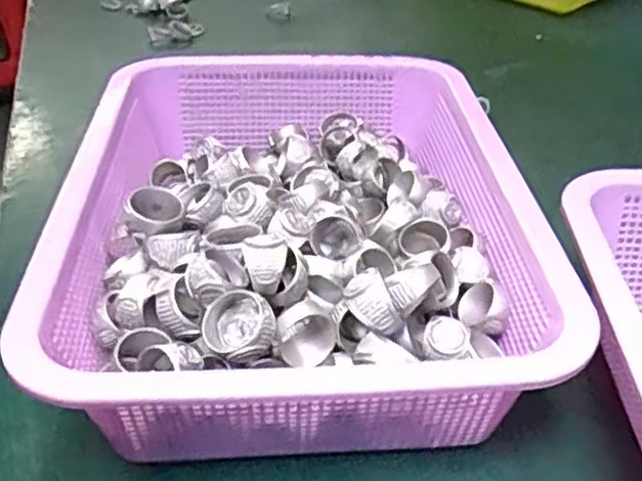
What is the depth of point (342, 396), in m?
0.351
